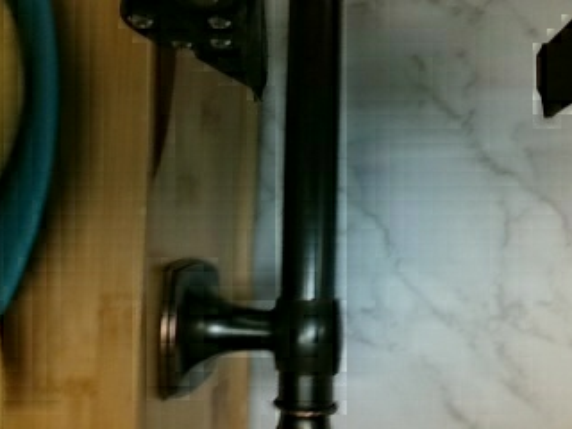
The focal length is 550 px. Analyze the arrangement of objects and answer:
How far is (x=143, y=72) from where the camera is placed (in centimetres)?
18.2

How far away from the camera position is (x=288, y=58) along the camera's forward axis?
0.22 metres

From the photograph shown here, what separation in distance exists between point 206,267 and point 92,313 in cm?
5.8

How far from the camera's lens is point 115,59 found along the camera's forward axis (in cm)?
18.3

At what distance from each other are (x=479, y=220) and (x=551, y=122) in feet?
0.20

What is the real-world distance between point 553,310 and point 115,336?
0.673ft

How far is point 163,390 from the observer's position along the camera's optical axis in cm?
19.9

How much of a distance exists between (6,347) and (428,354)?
19.2cm

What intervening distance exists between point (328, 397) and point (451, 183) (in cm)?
13.4

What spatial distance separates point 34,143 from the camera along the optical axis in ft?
0.53

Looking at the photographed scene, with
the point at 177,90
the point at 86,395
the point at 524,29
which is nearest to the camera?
the point at 86,395

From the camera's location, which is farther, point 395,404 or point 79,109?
point 395,404

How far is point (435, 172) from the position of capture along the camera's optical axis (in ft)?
0.93

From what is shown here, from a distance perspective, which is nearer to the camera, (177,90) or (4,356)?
(4,356)

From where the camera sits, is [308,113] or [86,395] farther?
[308,113]

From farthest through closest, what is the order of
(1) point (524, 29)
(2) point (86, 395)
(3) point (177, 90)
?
(1) point (524, 29)
(3) point (177, 90)
(2) point (86, 395)

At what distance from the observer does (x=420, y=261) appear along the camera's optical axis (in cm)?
28.4

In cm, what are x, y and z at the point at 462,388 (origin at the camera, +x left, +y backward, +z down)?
(-8.8, -27.6, 8.7)

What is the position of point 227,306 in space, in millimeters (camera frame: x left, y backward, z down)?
(22, -214, 36)

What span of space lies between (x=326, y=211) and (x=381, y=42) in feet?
0.42

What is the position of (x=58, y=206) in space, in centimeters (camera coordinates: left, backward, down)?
(7.5, -18.3, -0.3)

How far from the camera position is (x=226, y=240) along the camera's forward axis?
0.858 ft

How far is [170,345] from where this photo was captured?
0.642ft
